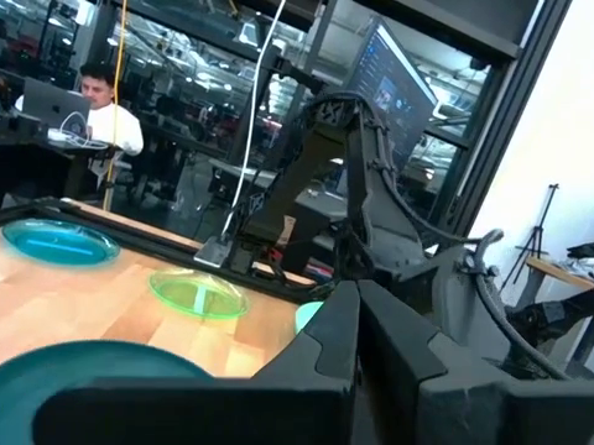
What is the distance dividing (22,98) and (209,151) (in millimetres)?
1529

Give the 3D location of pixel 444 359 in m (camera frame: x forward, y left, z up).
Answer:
(0.062, -0.024, -0.022)

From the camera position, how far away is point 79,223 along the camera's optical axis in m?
0.722

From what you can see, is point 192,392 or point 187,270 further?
point 187,270

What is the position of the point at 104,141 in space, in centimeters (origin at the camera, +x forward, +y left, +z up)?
(221.5, 103.8, 43.9)

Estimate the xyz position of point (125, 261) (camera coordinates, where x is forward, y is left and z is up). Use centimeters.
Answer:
(66.2, 27.7, -6.3)

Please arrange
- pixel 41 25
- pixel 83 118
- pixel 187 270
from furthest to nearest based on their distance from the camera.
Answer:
pixel 41 25 > pixel 83 118 > pixel 187 270

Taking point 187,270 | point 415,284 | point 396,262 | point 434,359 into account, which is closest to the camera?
point 434,359

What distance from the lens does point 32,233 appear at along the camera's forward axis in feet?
2.032

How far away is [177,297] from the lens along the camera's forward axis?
23.53 inches

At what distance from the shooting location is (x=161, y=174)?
3444mm

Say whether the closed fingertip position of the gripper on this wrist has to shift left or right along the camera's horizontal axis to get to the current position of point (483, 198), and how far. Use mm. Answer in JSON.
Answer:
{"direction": "right", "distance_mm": 328}

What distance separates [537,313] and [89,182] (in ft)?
7.507

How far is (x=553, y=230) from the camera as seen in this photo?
3.219 metres

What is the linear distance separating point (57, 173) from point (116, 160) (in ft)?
1.076

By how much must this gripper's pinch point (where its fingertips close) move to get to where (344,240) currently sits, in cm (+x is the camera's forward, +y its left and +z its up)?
(27.2, -3.0, 0.3)

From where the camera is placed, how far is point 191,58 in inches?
130.31

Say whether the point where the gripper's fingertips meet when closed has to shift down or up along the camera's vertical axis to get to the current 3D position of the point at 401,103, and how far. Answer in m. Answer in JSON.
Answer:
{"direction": "up", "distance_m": 0.391}

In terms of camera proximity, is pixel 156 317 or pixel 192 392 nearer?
pixel 192 392

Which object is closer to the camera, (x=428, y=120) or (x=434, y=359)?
(x=434, y=359)

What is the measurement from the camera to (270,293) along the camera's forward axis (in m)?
0.743

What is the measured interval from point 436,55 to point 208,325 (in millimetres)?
3356

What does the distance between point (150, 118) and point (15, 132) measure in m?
1.617

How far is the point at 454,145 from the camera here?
338.9 centimetres

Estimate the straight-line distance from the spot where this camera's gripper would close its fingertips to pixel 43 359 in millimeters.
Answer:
351

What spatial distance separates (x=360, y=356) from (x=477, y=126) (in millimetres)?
3608

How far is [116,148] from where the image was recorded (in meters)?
2.286
